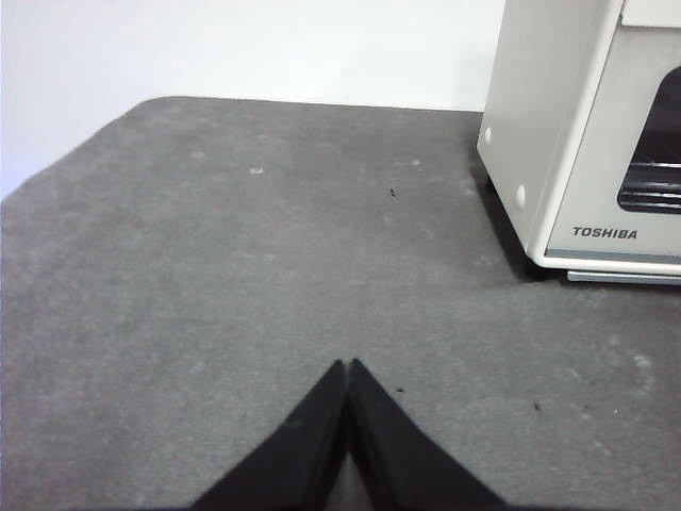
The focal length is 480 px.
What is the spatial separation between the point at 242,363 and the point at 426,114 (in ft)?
1.698

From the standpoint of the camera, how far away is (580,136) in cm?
27.9

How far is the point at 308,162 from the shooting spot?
1.747ft

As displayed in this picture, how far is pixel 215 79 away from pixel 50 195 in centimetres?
33.0

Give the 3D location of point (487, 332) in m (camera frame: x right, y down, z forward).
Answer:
(0.090, 0.049, 0.312)

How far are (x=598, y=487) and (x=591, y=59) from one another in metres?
0.215

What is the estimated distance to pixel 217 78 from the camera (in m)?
0.696

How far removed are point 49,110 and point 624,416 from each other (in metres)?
0.815

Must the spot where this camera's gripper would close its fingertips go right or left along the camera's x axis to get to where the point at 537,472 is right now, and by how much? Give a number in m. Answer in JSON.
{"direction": "right", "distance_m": 0.089}

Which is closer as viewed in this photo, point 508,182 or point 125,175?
point 508,182

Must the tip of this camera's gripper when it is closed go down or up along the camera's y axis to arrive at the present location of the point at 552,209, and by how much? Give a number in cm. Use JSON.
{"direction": "up", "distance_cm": 5.9}

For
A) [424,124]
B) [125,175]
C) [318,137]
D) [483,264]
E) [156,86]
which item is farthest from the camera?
[156,86]

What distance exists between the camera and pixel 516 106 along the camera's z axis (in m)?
0.376

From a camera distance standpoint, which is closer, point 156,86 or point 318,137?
point 318,137

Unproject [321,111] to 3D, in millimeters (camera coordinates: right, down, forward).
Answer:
(-38, -207, 689)

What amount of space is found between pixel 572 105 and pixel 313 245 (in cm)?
20.9

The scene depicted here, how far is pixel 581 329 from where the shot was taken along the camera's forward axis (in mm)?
318

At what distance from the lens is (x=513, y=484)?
226 mm

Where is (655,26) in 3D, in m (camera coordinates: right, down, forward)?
(0.154, -0.116, 0.242)

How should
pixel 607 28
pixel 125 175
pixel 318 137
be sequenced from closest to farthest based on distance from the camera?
pixel 607 28
pixel 125 175
pixel 318 137

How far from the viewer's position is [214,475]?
22.4 cm

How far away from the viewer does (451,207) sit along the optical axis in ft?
1.496

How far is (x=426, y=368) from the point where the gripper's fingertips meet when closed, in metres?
0.170

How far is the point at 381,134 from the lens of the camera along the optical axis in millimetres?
616

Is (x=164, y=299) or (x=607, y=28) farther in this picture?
(x=164, y=299)

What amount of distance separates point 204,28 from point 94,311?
49.0cm

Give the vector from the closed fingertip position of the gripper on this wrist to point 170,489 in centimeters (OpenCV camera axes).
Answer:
(-8.1, 7.5, 9.5)
